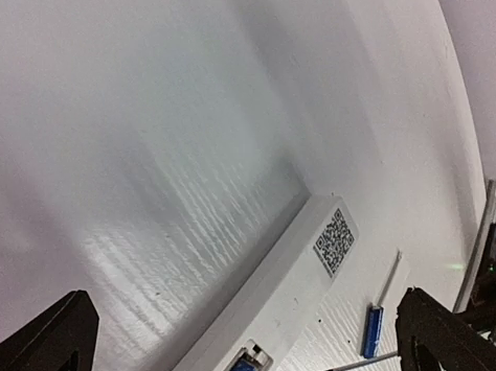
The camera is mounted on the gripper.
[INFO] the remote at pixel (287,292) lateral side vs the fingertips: right
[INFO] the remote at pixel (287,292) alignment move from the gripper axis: right: 0.019 m and down: 0.041 m
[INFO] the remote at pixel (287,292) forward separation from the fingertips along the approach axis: 0.044 m
